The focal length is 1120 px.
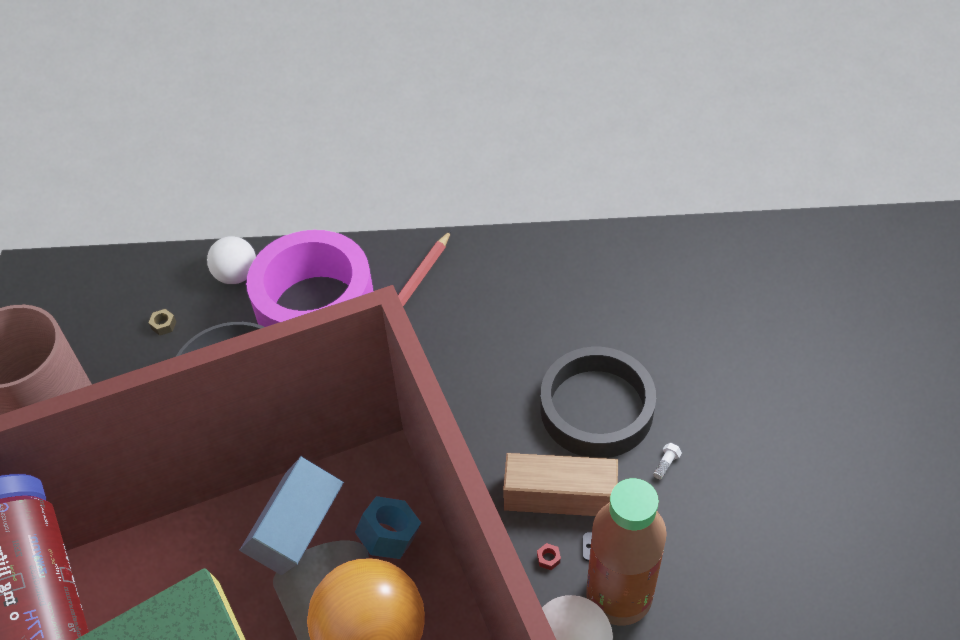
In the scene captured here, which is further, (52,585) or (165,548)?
(165,548)

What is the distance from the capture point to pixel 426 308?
987 mm

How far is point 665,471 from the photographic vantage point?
873 mm

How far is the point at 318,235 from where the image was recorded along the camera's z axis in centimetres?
97.9

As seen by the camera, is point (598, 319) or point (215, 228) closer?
point (598, 319)

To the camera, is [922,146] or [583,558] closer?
[583,558]

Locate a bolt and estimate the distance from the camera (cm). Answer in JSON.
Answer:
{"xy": [667, 459], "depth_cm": 87.6}

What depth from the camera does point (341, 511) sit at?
2.843 ft

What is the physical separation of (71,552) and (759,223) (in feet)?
2.15

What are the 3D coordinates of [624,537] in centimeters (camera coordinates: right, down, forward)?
(9.2, 13.9, 71.4)

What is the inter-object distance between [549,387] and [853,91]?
5.226ft

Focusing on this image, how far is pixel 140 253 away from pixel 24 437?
332mm

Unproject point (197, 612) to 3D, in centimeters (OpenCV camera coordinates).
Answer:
(-16.8, 17.4, 66.6)

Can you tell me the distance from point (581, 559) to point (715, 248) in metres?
0.33

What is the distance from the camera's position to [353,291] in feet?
3.08

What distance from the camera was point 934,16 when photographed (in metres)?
2.37

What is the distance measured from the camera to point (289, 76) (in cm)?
233.1

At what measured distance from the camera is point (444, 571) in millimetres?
834
